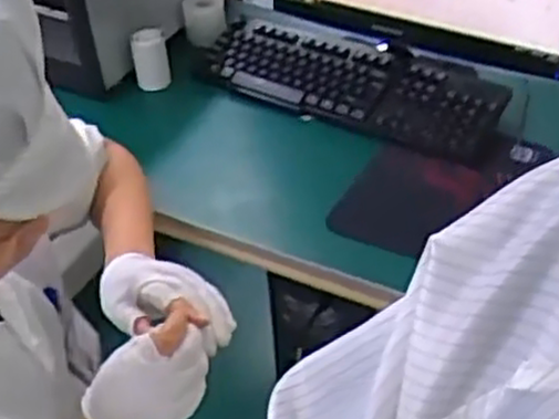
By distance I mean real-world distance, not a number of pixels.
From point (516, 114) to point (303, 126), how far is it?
27.4cm

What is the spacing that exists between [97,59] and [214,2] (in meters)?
0.20

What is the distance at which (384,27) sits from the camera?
1130 millimetres

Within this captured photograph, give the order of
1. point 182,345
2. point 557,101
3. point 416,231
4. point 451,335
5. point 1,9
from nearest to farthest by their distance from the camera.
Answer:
1. point 451,335
2. point 1,9
3. point 182,345
4. point 416,231
5. point 557,101

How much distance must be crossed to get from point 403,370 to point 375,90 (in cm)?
81.7

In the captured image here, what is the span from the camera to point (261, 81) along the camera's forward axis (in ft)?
3.78

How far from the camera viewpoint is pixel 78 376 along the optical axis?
899 millimetres

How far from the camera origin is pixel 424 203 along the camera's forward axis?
100.0 cm

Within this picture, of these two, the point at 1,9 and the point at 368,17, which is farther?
the point at 368,17

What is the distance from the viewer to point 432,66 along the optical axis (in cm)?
110.5

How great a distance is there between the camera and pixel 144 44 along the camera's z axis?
1139mm

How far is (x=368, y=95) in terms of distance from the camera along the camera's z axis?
109.9 cm

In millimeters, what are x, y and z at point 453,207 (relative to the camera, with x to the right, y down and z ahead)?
(209, -3, 1004)

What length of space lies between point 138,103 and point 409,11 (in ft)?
1.30

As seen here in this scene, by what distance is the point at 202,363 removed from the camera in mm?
729

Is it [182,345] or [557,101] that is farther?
[557,101]

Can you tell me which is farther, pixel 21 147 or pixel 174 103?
pixel 174 103

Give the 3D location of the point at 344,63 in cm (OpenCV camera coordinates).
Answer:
(8.9, -19.9, 113.7)

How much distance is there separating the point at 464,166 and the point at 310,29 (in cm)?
30.4

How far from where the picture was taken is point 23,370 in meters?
0.77

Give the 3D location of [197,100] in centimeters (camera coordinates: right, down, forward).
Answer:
(-11.4, -15.3, 117.0)

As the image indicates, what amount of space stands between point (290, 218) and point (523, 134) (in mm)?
321

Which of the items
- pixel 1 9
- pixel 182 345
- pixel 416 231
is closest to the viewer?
pixel 1 9
